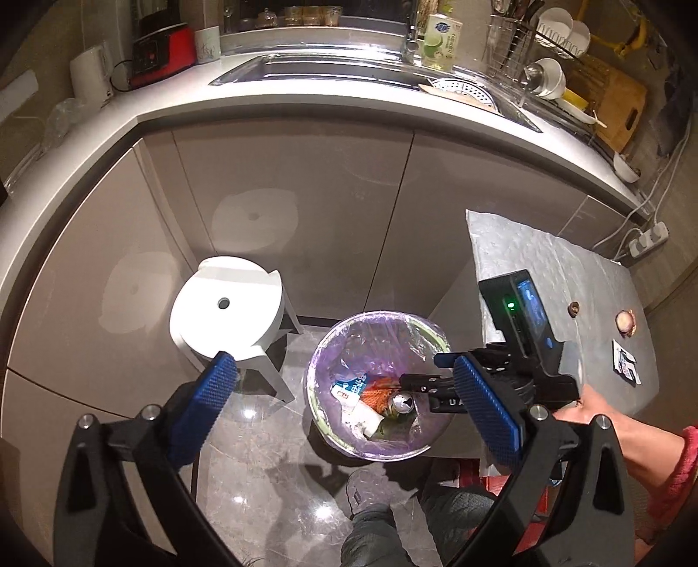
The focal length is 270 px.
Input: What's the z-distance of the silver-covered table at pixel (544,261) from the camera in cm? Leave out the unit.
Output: 39
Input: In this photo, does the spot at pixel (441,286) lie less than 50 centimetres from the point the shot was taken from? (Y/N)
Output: N.
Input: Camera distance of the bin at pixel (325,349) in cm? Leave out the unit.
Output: 45
